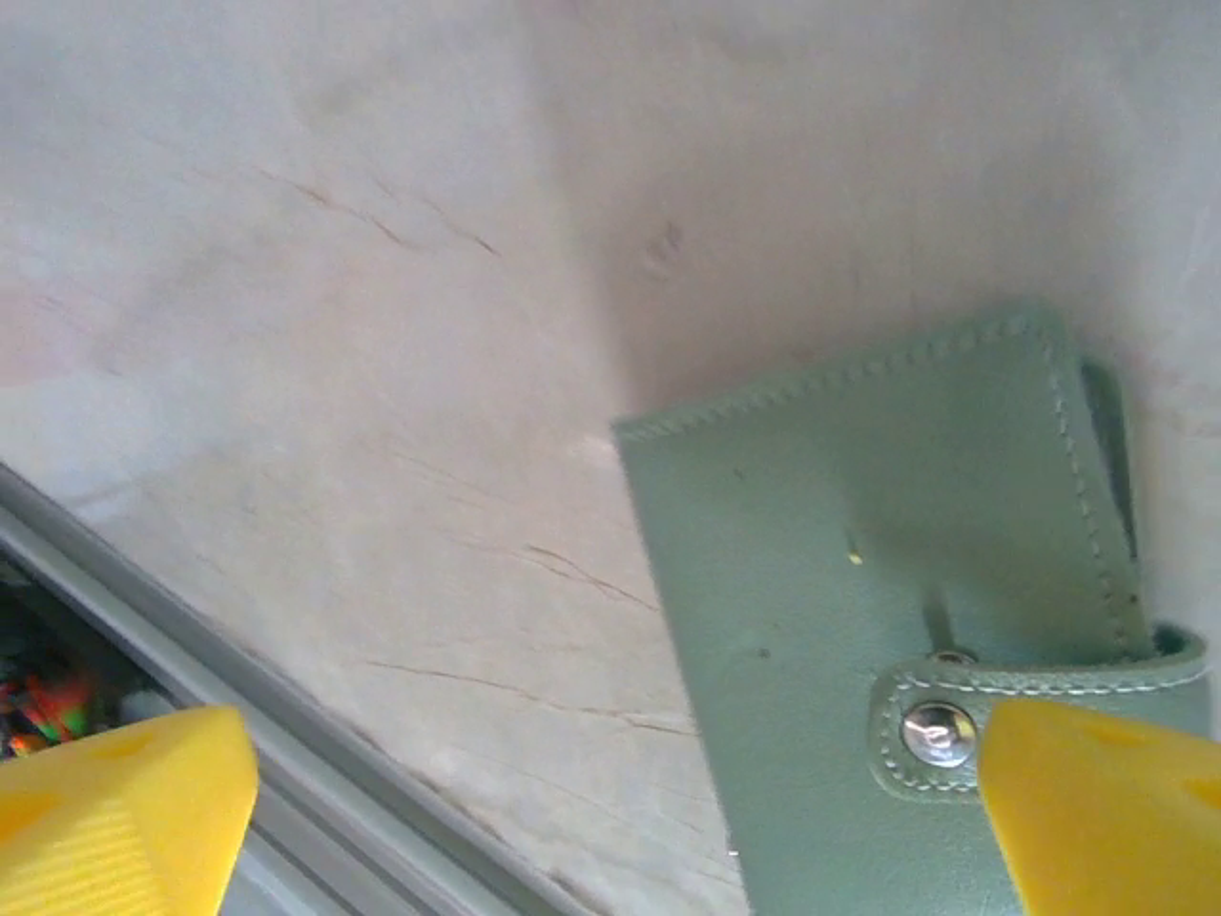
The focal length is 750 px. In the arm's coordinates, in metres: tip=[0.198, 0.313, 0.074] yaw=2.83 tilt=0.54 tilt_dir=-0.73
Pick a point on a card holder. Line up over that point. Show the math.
Card holder: pixel (861, 590)
Going straight down, the gripper lands at: (724, 618)
Error right in the image: about 0.021 m
Error up in the image: about 0.009 m
Image right, in the arm's axes = (cos(yaw), sin(yaw)) = (cos(2.83), sin(2.83)) = (-0.952, 0.307)
Image up, in the arm's axes = (-sin(yaw), cos(yaw)) = (-0.307, -0.952)
Move = error right * image right + error up * image up = 0.021 * (-0.952, 0.307) + 0.009 * (-0.307, -0.952) = (-0.023, -0.002) m
Goal = tip + move = (0.198, 0.313) + (-0.023, -0.002) = (0.175, 0.311) m
Distance to move = sqrt((-0.023)^2 + (-0.002)^2) = 0.023 m
Lined up to begin with (within 0.02 m)? 0.023 >= 0.02, so no
